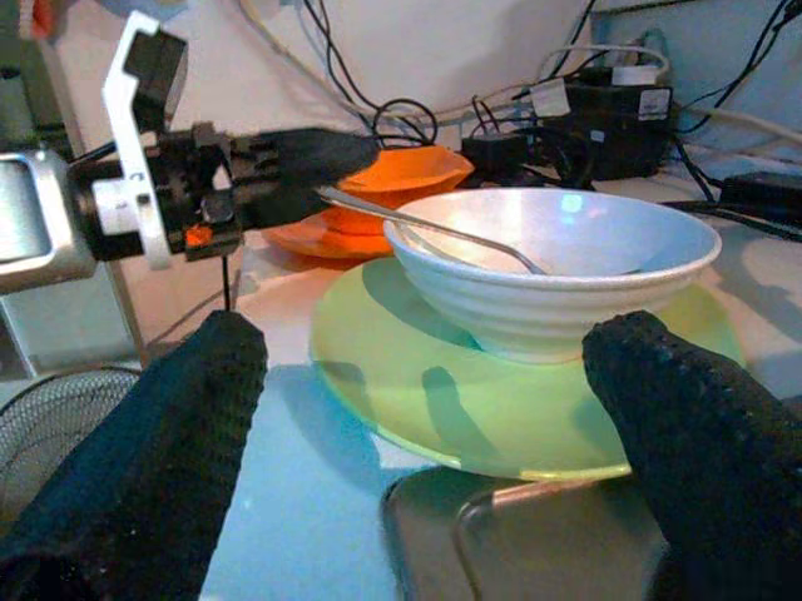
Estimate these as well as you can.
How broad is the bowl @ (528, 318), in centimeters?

12.0

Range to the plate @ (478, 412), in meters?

0.202

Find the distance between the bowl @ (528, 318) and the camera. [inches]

8.1

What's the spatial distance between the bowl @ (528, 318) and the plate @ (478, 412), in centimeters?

4.4

